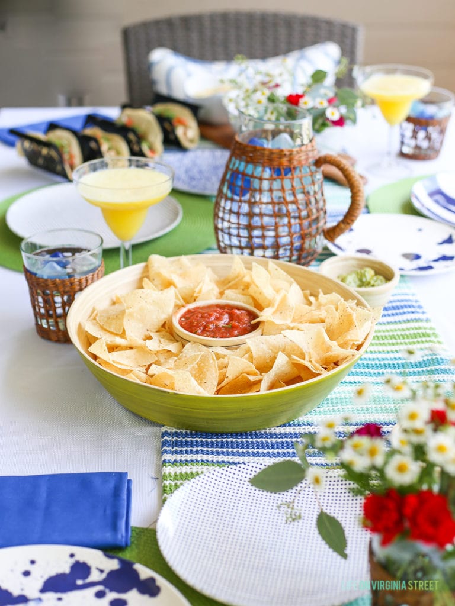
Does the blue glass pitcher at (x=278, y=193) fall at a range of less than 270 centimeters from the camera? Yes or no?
yes
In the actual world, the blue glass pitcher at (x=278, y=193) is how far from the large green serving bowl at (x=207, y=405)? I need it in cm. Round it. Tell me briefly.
Just about 42 centimeters.
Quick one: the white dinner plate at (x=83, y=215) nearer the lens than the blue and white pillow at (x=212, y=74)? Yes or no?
yes
